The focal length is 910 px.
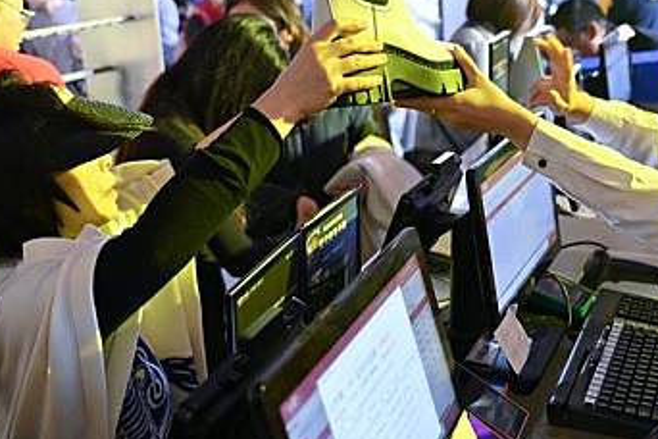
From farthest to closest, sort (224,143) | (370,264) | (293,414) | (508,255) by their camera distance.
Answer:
(508,255)
(224,143)
(370,264)
(293,414)

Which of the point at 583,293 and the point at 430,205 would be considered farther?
the point at 583,293

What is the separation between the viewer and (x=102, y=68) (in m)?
4.75

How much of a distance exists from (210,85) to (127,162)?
13.5 inches

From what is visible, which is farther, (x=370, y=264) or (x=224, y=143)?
(x=224, y=143)

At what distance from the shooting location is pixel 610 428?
57.5 inches

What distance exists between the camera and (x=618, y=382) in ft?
5.13

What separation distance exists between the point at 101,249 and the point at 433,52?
0.56m

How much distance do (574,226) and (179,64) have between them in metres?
1.15

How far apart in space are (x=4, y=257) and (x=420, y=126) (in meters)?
2.60

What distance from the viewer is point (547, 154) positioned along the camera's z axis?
1478 mm

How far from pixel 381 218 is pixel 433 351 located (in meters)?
0.91

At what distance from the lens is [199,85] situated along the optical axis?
239 centimetres

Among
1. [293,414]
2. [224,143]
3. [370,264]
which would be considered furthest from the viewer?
[224,143]

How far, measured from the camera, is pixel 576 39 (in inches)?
166

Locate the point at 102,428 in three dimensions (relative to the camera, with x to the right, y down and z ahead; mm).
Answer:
(-330, 305, 1355)

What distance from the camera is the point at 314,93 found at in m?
1.26

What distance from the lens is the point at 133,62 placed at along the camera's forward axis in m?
4.69

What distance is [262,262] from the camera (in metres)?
1.12

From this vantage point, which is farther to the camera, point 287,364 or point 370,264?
point 370,264

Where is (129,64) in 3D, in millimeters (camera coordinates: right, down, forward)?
(-1010, -788, 4702)

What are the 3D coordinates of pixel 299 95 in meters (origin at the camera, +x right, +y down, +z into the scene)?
(-0.04, -0.18, 1.29)

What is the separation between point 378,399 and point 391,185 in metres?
1.22
